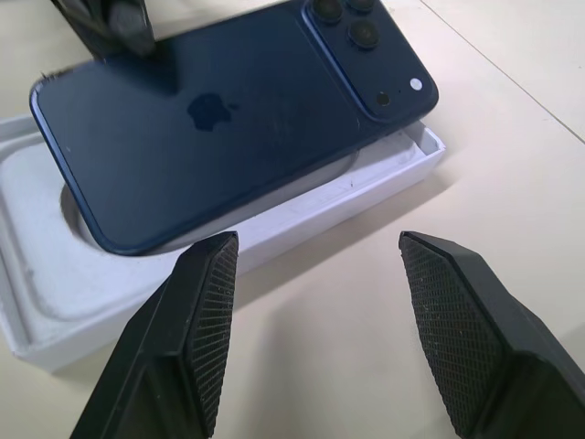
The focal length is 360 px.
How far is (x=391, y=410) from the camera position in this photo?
4.94 inches

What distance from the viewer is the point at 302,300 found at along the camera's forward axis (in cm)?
14.6

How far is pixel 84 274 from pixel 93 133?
5.1 centimetres

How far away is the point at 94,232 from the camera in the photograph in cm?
12.3

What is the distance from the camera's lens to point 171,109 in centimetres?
13.8

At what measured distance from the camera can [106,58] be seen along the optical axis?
13.8cm

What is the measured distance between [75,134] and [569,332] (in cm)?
21.9

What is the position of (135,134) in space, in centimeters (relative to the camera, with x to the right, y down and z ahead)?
(-5.6, -3.1, 13.3)

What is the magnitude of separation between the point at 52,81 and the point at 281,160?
0.089 m

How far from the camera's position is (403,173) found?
172 mm

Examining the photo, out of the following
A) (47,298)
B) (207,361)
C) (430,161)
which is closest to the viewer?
(207,361)

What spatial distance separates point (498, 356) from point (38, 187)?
0.519 feet

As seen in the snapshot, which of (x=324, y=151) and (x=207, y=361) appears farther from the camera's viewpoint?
(x=324, y=151)

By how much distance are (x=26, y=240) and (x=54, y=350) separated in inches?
1.68

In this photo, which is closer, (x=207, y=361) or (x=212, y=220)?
(x=207, y=361)

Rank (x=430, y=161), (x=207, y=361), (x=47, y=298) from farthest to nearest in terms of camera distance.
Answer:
1. (x=430, y=161)
2. (x=47, y=298)
3. (x=207, y=361)

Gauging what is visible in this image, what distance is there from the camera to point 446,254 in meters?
0.077

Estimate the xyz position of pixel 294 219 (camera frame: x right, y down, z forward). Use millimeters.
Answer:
(3, 0, 142)

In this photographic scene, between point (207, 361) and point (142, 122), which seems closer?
point (207, 361)

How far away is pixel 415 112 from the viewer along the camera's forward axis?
6.72 inches

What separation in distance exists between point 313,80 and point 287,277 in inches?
3.42

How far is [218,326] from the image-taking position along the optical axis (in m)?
0.075

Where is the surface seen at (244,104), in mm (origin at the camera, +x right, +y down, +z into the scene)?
(-18, -47, 147)
